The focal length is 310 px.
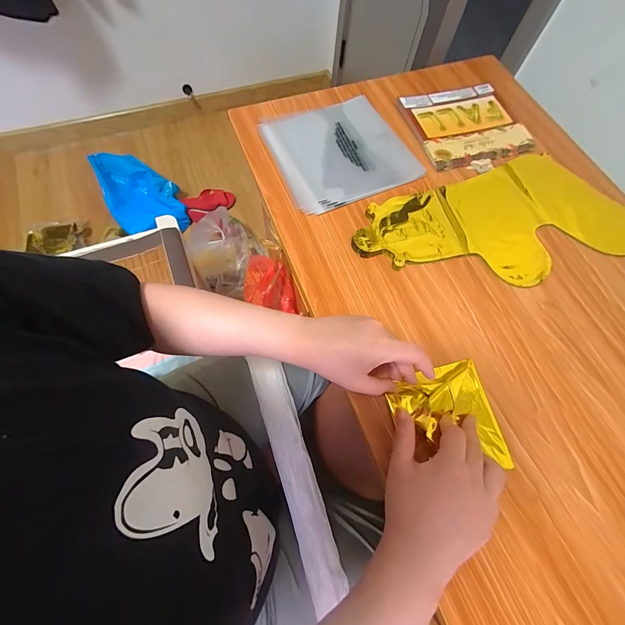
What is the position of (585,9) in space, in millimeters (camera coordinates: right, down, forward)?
(567, -629, 639)

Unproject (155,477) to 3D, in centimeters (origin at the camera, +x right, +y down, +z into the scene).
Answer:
(-12.3, 12.9, 24.1)

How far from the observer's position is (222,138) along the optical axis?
151.2 centimetres

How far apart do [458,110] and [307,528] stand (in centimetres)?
74.3

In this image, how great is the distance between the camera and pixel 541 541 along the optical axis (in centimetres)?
31.8

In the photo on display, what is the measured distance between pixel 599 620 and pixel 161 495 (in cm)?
42.3

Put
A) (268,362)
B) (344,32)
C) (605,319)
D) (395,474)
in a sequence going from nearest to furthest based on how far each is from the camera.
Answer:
(395,474) < (605,319) < (268,362) < (344,32)

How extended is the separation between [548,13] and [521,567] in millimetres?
986

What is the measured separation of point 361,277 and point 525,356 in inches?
9.02

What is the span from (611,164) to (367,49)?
111.3 centimetres

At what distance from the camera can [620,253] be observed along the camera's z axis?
1.485ft

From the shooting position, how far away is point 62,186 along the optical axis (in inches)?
53.99

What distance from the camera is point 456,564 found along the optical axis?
25.9cm

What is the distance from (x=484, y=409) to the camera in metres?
0.36

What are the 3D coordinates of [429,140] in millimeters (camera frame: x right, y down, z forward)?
(195, -285, 512)

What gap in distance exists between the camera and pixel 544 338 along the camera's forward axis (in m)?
0.40

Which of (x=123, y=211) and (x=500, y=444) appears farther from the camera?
(x=123, y=211)

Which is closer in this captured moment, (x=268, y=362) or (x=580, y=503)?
(x=580, y=503)

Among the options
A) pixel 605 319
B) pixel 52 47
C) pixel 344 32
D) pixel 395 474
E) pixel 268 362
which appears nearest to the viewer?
pixel 395 474

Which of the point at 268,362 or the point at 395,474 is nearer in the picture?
the point at 395,474

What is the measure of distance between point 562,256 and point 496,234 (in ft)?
0.32

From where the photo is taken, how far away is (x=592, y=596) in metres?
0.30

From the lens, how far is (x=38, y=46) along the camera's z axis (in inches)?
40.16
